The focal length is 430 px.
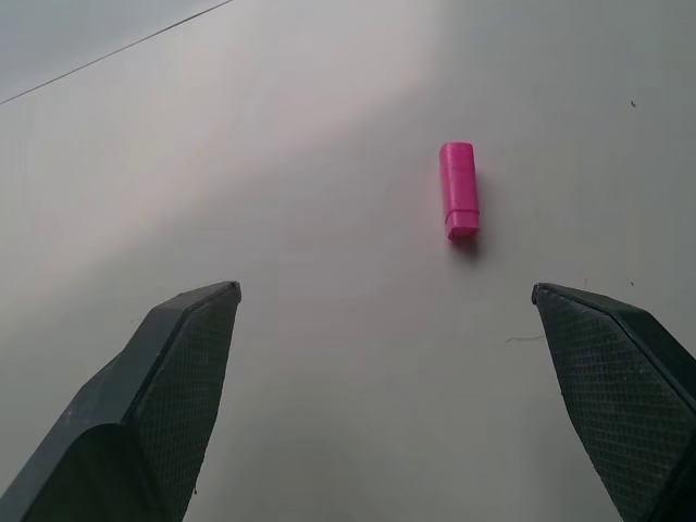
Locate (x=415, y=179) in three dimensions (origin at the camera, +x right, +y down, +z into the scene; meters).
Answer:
(0.024, -0.029, 0.151)

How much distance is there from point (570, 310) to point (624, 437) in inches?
1.00

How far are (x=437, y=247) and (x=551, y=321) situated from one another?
0.051 meters

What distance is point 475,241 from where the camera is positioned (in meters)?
0.138

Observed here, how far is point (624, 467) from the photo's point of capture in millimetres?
69

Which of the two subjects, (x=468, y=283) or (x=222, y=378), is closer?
(x=222, y=378)

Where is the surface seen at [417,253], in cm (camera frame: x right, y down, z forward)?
(2.2, -0.3, 13.8)

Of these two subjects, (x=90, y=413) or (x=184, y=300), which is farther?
(x=184, y=300)

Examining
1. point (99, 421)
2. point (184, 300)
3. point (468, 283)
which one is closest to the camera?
point (99, 421)

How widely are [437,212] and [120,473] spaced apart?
4.55 inches

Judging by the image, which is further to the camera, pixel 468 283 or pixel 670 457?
pixel 468 283

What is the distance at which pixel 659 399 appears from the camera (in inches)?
2.45

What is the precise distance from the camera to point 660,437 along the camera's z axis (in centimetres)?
6.2

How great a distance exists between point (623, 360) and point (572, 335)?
16 mm

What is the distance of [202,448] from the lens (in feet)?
0.254

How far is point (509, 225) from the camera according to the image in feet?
0.457

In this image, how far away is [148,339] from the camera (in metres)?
0.067

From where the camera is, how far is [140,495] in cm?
6.1

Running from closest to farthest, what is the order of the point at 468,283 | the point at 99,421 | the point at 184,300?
the point at 99,421, the point at 184,300, the point at 468,283

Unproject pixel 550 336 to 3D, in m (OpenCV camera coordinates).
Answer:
(0.045, 0.016, 0.095)

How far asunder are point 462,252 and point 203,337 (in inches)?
3.46

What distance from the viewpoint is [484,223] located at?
0.462 feet

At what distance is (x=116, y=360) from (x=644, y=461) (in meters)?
0.081
